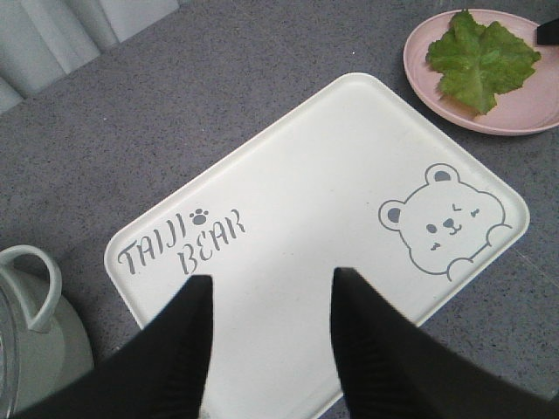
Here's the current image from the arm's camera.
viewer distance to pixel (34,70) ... 54.0 centimetres.
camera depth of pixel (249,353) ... 38.6 centimetres.
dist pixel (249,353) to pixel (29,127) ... 38.1 centimetres.
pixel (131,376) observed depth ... 6.8 centimetres.
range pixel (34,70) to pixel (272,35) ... 30.6 centimetres.
